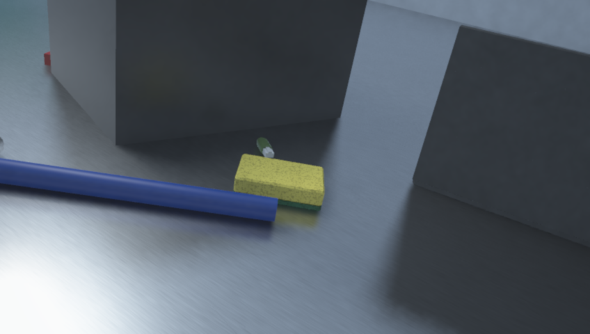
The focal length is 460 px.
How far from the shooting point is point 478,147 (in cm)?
56.9

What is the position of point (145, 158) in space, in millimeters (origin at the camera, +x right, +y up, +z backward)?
(-182, 10, -564)

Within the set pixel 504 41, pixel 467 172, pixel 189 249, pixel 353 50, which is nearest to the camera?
pixel 189 249

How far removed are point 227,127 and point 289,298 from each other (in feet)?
1.149

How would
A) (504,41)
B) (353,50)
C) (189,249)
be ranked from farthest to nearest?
(353,50)
(504,41)
(189,249)

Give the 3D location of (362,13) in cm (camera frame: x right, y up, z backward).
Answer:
(10.9, 24.8, -74.7)

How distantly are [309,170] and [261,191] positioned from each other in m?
0.074

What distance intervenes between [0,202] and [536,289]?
0.530m

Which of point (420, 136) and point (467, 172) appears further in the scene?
point (420, 136)

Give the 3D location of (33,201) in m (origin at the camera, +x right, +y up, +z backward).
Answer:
(-0.254, -0.033, -0.448)

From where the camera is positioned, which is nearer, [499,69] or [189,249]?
[189,249]

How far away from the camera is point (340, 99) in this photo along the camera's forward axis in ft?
2.648

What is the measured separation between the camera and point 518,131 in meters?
0.539

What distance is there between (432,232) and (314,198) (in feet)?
0.461

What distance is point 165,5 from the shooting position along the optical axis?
542 mm

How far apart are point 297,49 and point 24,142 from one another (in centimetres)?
38.7

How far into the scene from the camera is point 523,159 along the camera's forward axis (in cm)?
55.0

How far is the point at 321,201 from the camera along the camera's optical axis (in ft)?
1.702

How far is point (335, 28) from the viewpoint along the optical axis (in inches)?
28.52

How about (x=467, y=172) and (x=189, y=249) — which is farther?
(x=467, y=172)

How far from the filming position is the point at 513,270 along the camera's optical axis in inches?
19.14

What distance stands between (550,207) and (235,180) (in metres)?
0.379

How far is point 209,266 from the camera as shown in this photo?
40.7 centimetres
